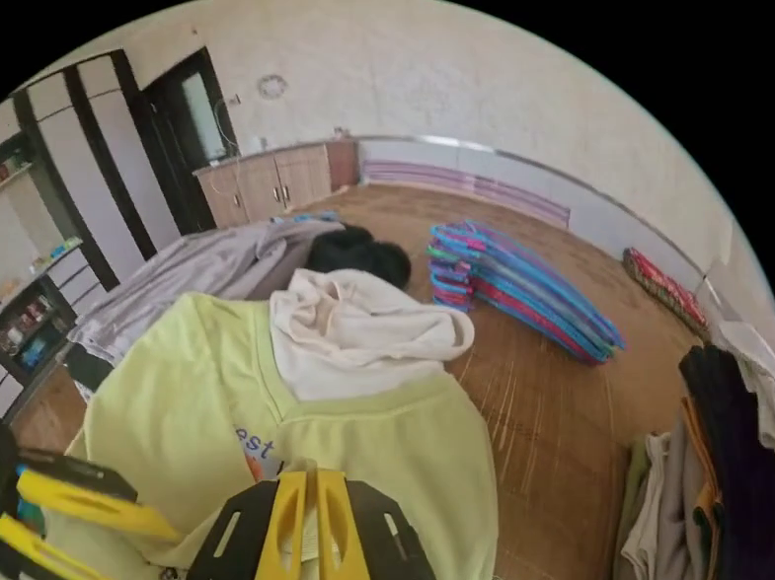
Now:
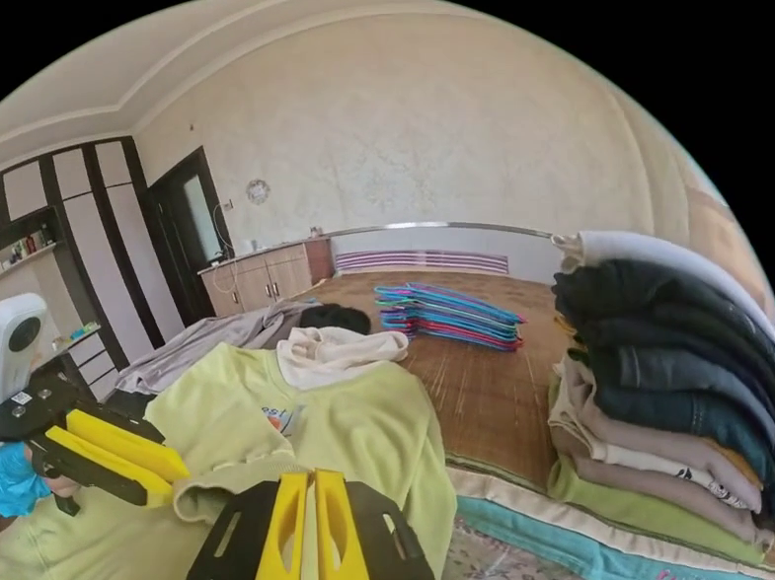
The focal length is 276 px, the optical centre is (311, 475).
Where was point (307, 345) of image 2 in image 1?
[316, 306]
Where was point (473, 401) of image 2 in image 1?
[545, 469]
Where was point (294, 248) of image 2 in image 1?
[312, 148]
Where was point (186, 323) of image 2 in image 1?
[181, 227]
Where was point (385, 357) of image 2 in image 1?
[434, 354]
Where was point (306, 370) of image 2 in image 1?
[310, 355]
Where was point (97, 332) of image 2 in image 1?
[79, 248]
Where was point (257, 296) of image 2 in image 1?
[262, 200]
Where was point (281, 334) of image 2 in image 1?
[280, 277]
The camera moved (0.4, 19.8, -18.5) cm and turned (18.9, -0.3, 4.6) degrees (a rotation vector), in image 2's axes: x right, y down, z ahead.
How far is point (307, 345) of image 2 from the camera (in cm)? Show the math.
Match in image 1: (316, 306)
Lens distortion: too large to triangulate
Estimated depth: about 65.1 cm
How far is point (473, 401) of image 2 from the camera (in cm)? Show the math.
Match in image 1: (545, 469)
Lens distortion: too large to triangulate
Estimated depth: about 45.8 cm
